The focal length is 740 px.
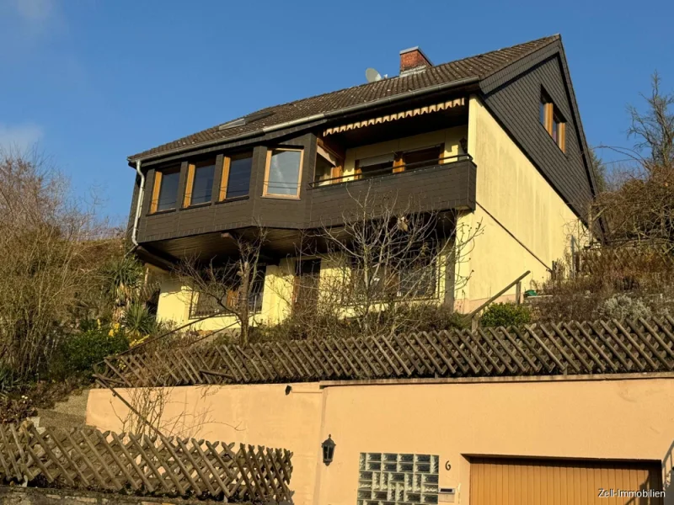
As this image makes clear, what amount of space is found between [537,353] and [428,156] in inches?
390

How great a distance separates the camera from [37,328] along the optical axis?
14.2m

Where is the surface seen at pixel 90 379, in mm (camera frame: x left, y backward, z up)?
(4594, -13727, -2364)

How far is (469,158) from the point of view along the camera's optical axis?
1591 cm

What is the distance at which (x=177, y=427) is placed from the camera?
11.9 m

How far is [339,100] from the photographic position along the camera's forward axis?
20.1 metres

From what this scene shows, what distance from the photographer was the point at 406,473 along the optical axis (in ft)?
31.2

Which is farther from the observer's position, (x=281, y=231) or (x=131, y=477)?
(x=281, y=231)

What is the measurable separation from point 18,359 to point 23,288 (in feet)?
4.47

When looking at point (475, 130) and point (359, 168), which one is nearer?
point (475, 130)

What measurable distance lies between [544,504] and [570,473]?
50 centimetres

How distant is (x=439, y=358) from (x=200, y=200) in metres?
10.8

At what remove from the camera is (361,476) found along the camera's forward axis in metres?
9.77

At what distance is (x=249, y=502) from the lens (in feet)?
28.0

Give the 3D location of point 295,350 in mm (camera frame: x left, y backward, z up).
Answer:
(633, -11172, -1489)

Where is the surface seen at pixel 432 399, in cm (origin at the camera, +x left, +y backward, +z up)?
(-126, -966, -193)

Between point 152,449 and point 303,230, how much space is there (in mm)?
9786

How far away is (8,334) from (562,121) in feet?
55.3

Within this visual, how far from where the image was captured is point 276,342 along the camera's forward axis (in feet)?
37.9

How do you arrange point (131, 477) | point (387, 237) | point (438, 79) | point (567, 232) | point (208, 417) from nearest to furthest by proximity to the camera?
1. point (131, 477)
2. point (208, 417)
3. point (387, 237)
4. point (438, 79)
5. point (567, 232)

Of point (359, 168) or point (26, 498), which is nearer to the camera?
point (26, 498)

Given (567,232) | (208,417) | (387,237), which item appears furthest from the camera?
(567,232)

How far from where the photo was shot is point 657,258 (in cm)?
1555
